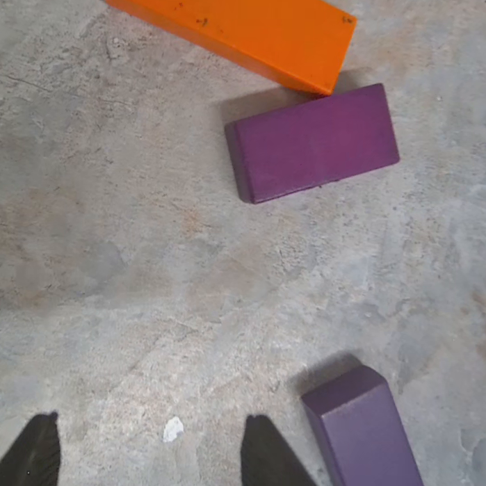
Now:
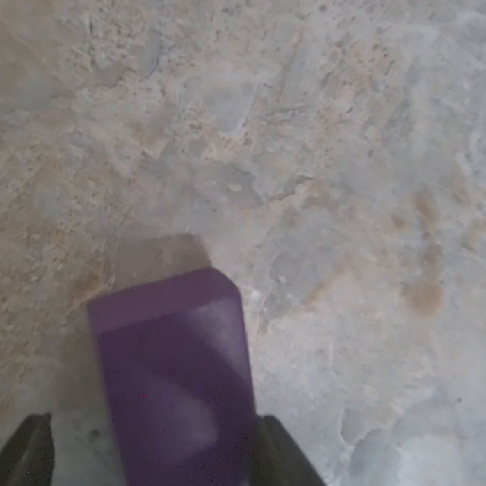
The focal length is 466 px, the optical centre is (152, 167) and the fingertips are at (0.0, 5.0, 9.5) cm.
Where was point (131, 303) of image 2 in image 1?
[326, 393]
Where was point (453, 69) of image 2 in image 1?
[475, 218]
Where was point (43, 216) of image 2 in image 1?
[273, 354]
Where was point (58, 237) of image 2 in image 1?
[283, 363]
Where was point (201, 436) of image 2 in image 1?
[388, 458]
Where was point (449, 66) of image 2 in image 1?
[472, 217]
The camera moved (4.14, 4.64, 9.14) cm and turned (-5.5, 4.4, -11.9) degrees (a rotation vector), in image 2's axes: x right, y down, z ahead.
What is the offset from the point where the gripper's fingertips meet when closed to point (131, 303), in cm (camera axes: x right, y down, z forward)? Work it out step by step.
Match in image 1: (326, 393)
Lens distortion: small, but non-square pixels can throw off triangulation
Estimated depth ~ 9.1 cm
Right of the camera ~ -0.4 cm
Down from the camera ~ 2.5 cm
Offset = (right, down, depth) - fingertips = (-0.4, 2.5, 9.1) - (0.0, 5.0, 9.5) = (-0.4, -2.5, -0.4) cm
If I closed now, would that point be between the fingertips? no
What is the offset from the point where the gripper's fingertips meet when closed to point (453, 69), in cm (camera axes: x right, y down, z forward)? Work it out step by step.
Match in image 1: (475, 218)
Lens distortion: small
With the camera's turn undone = (475, 218) rotated by (5.5, -4.4, 11.9) degrees = (410, 230)
Shift in y = 230 - 69 = 161 px
Pixels from centre = 230 - 167 = 63 px
Depth = (focal length * move down - pixels from centre * move ahead) / shift = (466 * 4.64 - 63 * 9.14) / 161 = (2162.24 - 575.82) / 161 = 1586.42 / 161 = 9.9 cm
Right of the camera = (x - centre x) * depth / focal length = (453 - 152) * 9.9 / 466 = 6.4 cm
Down from the camera = (y - centre y) * depth / focal length = (69 - 167) * 9.9 / 466 = -2.1 cm
Offset = (right, down, depth) - fingertips = (6.4, -2.1, 9.9) - (0.0, 5.0, 9.5) = (6.4, -7.1, 0.4) cm
If I closed now, would that point be between the fingertips? no
